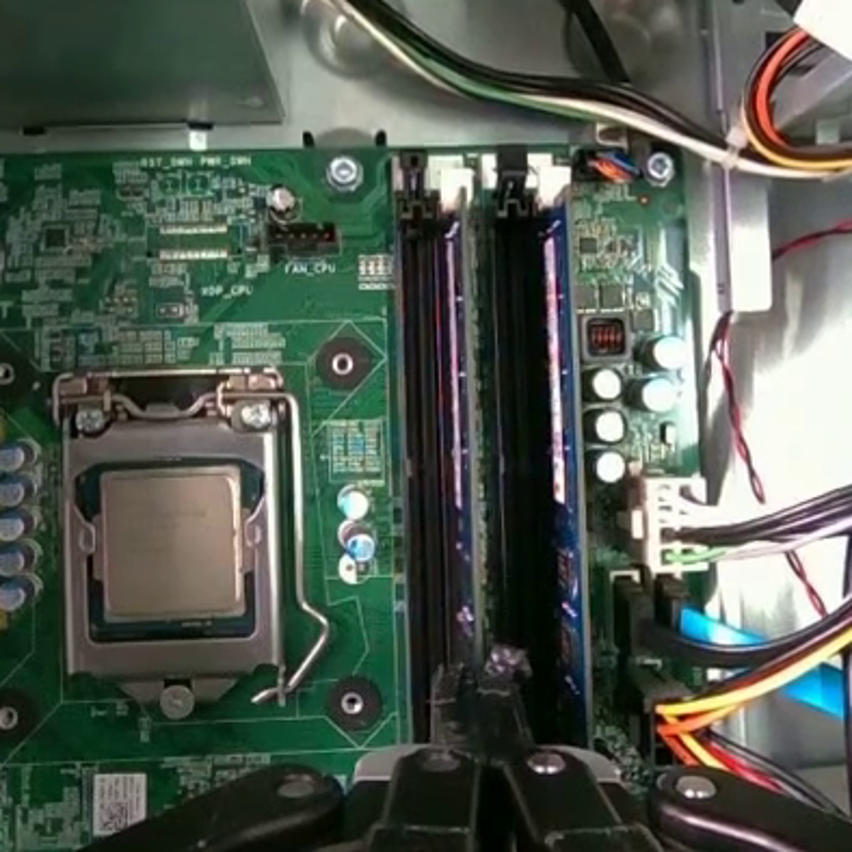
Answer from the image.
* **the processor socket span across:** 3.1 cm
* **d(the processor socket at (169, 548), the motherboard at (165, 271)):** 6.1 cm
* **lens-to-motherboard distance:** 19.2 cm
